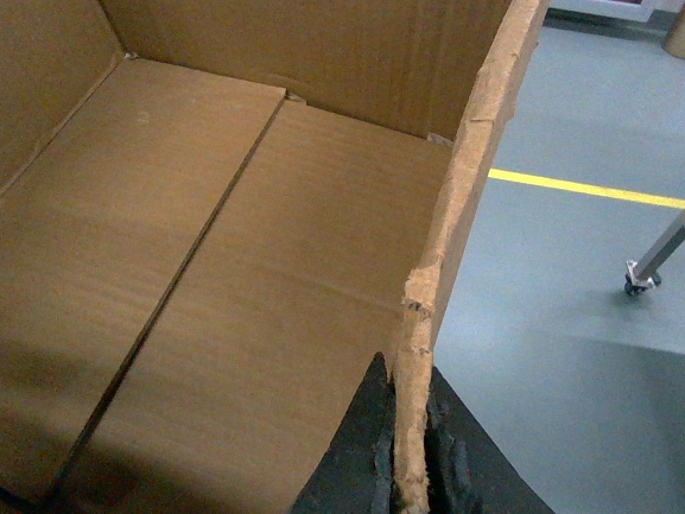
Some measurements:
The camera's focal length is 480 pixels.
| distance from camera to the castor at [635, 284] | 116 cm |
| distance from camera to pixel [113, 499] | 23 cm |
| distance from camera to pixel [54, 268] | 29 cm |
| distance from camera to pixel [452, 29] | 25 cm |
| distance from camera to pixel [410, 299] | 8 cm |
| distance from camera to pixel [347, 132] | 34 cm |
| pixel [62, 267] z distance from camera | 29 cm |
